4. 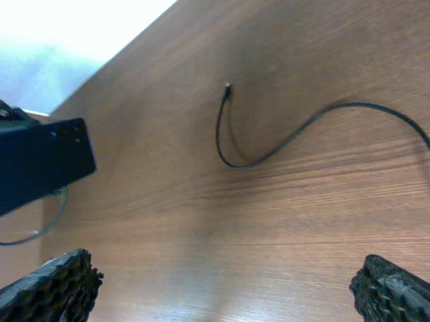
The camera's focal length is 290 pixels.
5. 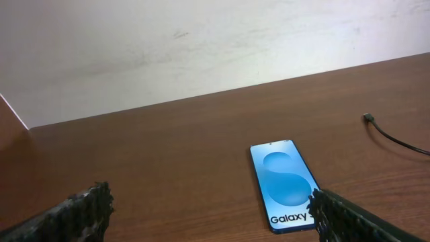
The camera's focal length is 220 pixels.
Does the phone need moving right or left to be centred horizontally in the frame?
Left.
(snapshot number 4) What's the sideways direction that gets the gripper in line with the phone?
Left.
